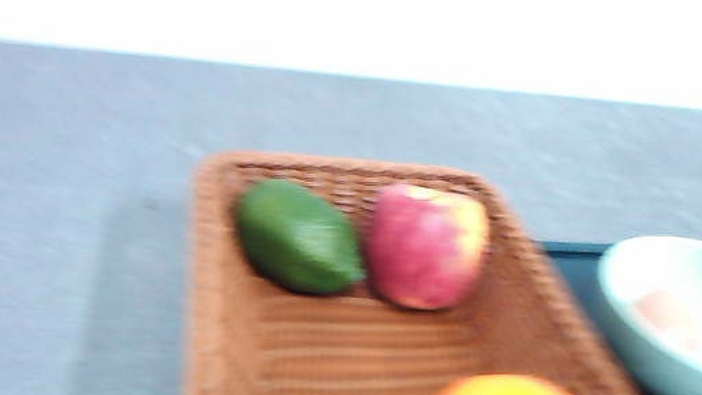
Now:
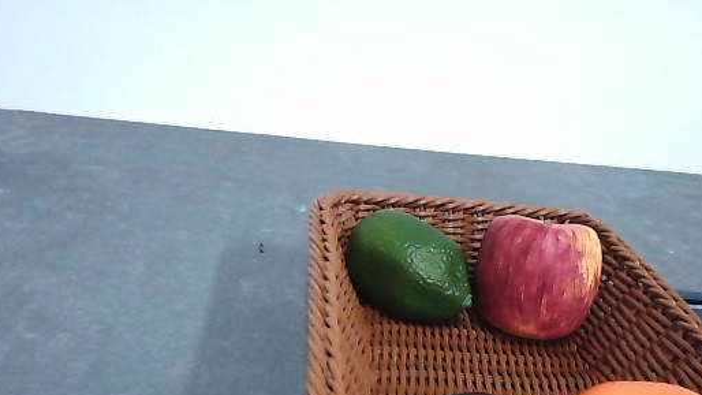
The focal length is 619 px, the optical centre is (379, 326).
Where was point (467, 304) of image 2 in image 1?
[356, 277]
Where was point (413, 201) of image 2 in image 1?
[305, 163]
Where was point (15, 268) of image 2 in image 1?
out of view
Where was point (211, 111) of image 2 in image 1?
[91, 27]
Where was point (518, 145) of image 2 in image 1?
[426, 68]
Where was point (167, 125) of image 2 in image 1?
[42, 43]
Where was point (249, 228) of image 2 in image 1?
[137, 180]
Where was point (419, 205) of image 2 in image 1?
[312, 168]
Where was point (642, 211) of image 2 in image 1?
[543, 145]
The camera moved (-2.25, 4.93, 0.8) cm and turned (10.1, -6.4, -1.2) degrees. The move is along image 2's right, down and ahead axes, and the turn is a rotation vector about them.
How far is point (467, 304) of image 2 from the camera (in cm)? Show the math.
In image 1: (356, 277)
Lens distortion: small
With the camera's turn undone = (356, 277) rotated by (-10.1, 6.4, 1.2) degrees = (425, 387)
Shift in y = 387 - 304 = 83 px
Pixels from centre = 387 - 326 = 61 px
Depth = (focal length · move down - pixels from centre · move ahead) / shift = (619 · 4.93 - 61 · 0.8) / 83 = (3051.67 - 48.8) / 83 = 3002.87 / 83 = 36.2 cm
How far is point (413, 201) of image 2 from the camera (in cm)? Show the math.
In image 1: (305, 163)
Lens distortion: small
With the camera's turn undone = (305, 163) rotated by (-10.1, 6.4, 1.2) degrees = (378, 276)
Shift in y = 276 - 201 = 75 px
Pixels from centre = 276 - 326 = -50 px
Depth = (focal length · move down - pixels from centre · move ahead) / shift = (619 · 4.93 - (-50) · 0.8) / 75 = (3051.67 - (-40)) / 75 = 3091.67 / 75 = 41.2 cm
